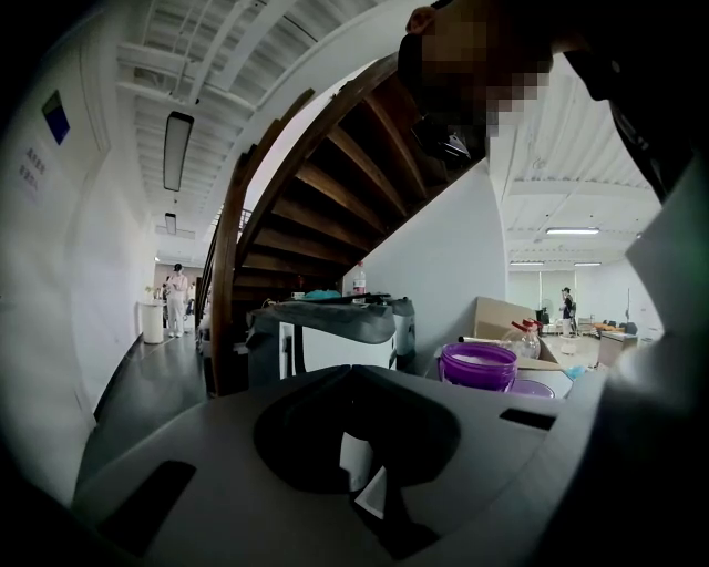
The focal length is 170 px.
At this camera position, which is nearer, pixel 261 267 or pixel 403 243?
pixel 261 267

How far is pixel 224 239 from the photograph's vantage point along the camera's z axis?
3.613ft

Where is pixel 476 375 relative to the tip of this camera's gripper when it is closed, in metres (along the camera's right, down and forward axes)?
(0.219, 0.114, 0.129)

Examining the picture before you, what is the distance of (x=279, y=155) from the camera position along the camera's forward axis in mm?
1038

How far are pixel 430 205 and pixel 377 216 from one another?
0.56m

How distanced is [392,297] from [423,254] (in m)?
0.54

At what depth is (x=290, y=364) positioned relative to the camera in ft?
1.83

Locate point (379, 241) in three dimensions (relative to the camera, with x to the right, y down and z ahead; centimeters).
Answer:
(30.6, -45.9, 178.2)

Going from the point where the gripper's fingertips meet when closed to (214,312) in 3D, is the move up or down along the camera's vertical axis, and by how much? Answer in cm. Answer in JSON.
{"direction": "down", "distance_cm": 16.7}

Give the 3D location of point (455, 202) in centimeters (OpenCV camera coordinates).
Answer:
(101.1, -79.4, 137.3)

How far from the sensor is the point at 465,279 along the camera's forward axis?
1.34 meters

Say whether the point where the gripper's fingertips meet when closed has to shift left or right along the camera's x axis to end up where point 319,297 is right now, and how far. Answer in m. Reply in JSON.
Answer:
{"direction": "left", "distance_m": 0.173}

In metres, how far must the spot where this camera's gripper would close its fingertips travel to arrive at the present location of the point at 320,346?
0.46

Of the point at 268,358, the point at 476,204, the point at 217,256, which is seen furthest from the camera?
the point at 476,204

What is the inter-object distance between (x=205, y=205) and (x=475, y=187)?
12.286ft

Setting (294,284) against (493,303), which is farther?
(294,284)

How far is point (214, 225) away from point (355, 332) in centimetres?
397.0

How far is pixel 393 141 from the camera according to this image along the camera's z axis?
2.716ft

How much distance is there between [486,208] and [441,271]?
29.71 inches

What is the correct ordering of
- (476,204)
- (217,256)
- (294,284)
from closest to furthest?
(217,256)
(476,204)
(294,284)

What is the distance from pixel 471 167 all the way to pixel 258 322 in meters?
2.15

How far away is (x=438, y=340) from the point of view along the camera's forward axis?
1.45m

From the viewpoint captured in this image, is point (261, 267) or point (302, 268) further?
point (302, 268)

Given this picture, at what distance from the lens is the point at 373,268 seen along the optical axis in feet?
6.10

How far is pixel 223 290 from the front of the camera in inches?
43.27

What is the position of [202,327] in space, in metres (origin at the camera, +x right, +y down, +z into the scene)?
(-1.525, 0.445, 1.350)

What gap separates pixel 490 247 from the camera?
1.23 m
